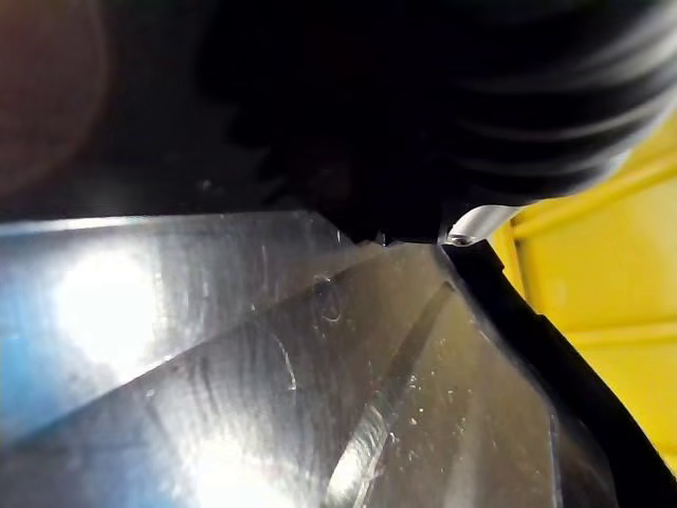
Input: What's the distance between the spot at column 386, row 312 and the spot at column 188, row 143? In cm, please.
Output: 7.8 centimetres
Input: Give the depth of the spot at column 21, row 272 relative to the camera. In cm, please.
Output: 4.6 centimetres
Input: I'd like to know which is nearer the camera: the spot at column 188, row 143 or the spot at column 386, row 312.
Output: the spot at column 188, row 143
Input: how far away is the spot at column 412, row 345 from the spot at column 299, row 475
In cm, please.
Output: 6.3 centimetres
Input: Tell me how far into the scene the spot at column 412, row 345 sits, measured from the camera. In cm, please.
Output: 12.2 centimetres
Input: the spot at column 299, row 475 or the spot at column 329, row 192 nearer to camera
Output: the spot at column 299, row 475
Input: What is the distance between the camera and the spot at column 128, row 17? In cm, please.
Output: 5.3 centimetres
